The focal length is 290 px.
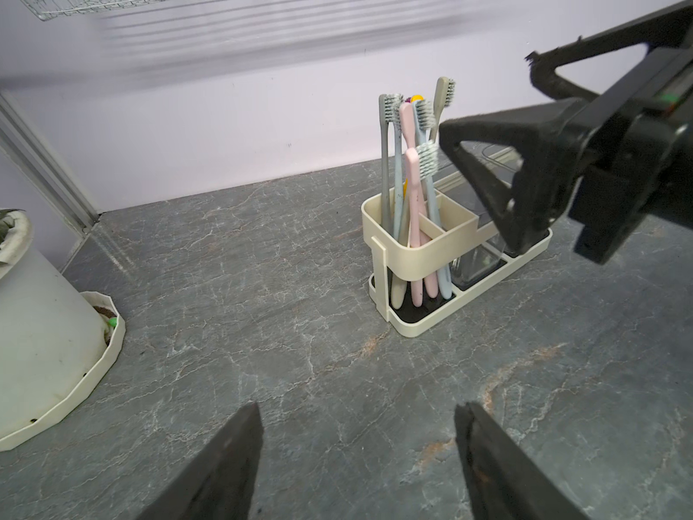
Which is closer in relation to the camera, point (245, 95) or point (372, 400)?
point (372, 400)

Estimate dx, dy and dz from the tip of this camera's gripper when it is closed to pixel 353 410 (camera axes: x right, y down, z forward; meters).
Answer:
(0.004, 0.075, 0.163)

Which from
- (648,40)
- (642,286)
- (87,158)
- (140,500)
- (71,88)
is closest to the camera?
(648,40)

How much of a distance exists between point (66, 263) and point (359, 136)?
0.52 meters

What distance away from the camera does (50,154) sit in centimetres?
50.3

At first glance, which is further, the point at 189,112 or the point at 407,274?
the point at 189,112

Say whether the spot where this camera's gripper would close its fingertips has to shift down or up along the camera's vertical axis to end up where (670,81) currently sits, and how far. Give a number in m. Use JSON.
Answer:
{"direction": "up", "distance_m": 0.118}

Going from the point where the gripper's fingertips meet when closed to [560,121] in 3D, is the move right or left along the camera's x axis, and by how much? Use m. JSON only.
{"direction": "right", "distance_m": 0.085}

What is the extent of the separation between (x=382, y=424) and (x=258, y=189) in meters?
0.42

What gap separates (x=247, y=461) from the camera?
0.292 ft

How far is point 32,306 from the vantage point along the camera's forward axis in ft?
0.84

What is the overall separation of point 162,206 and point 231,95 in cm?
22.1

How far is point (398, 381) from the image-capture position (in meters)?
0.27

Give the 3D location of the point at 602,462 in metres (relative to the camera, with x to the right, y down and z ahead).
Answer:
(0.189, 0.140, 0.212)

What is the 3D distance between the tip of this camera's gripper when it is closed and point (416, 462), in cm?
17.2

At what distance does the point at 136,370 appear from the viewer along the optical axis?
12.32 inches

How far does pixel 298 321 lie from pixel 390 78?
0.43 m

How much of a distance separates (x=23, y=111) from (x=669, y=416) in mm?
858

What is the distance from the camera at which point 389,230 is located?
0.878ft

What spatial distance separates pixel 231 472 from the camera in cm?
7.9

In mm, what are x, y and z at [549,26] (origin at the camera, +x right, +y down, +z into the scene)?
(358, -384, 498)

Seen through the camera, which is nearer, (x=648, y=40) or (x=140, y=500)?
(x=648, y=40)

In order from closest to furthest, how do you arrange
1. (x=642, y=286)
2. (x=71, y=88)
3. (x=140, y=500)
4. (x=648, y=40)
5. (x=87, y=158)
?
(x=648, y=40) < (x=140, y=500) < (x=642, y=286) < (x=71, y=88) < (x=87, y=158)

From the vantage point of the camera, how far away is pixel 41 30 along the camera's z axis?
0.41m

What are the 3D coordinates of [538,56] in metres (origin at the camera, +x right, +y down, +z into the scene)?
(0.121, -0.119, 0.179)

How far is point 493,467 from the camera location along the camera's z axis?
0.07 meters

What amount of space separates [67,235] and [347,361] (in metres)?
0.56
